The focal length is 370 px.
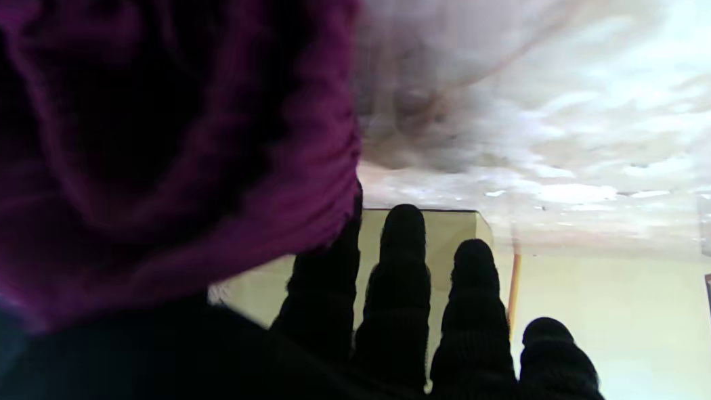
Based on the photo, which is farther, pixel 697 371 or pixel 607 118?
pixel 697 371

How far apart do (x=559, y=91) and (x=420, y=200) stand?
0.519ft

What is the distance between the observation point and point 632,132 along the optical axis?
0.385 feet

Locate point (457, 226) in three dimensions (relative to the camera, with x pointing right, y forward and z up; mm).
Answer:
(76, 269, -19)

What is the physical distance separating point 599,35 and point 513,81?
23mm

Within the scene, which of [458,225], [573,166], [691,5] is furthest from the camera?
[458,225]

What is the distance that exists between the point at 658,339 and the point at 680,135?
580 mm

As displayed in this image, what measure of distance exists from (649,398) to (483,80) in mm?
655

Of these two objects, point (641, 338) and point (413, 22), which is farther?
point (641, 338)

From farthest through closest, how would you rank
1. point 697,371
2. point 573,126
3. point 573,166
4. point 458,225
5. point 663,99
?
point 697,371, point 458,225, point 573,166, point 573,126, point 663,99

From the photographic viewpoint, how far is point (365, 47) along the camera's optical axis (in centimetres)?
8.8

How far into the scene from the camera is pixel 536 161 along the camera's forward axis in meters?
0.154

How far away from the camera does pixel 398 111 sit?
0.119 m

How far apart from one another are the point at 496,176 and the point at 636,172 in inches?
2.32

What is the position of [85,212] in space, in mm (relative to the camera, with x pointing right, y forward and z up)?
(-45, 63, -2)

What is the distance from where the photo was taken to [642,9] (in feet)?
0.216

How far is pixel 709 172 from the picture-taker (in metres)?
0.147

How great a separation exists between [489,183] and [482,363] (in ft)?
0.382

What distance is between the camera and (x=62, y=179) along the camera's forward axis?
63 millimetres

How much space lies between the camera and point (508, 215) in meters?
0.278

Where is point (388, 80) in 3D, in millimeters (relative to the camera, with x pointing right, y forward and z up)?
(9, 101, 33)

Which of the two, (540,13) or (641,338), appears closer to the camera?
(540,13)

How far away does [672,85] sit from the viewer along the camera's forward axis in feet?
0.289
